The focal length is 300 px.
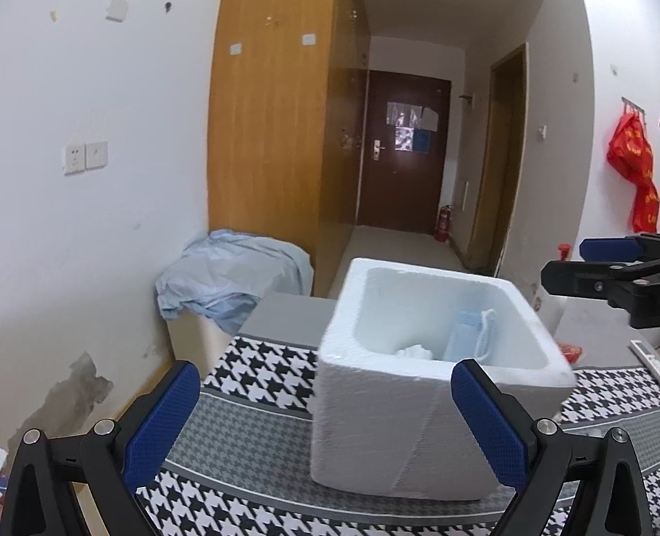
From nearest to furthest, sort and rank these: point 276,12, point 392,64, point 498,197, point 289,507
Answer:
point 289,507 → point 276,12 → point 498,197 → point 392,64

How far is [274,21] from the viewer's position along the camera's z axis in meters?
1.067

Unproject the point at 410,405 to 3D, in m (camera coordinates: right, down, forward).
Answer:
(0.049, 0.082, 0.165)

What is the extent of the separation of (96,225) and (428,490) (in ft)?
3.512

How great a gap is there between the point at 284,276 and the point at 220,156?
69.5 centimetres

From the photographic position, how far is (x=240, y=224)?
4.897 ft

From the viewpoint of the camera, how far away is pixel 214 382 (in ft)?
1.128

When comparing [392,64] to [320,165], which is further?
[392,64]

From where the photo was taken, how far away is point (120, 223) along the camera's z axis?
0.885 meters

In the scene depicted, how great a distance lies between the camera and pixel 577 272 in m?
0.120

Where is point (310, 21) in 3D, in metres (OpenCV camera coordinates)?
(-0.082, -1.129, 1.051)

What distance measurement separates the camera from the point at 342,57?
144.7 centimetres

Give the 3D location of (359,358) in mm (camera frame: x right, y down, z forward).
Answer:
(17, 52, 169)

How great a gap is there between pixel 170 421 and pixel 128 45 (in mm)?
1191

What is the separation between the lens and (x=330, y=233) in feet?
6.085

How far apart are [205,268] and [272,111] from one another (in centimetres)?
77.0

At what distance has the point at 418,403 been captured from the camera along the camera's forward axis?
16.4 centimetres

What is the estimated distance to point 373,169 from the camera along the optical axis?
12.106 feet

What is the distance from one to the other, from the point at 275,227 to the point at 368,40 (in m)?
2.746

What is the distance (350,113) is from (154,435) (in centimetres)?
232.0

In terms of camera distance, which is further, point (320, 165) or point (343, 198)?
point (343, 198)

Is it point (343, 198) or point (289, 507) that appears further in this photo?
point (343, 198)

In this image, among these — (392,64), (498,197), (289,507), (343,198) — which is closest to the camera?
(289,507)
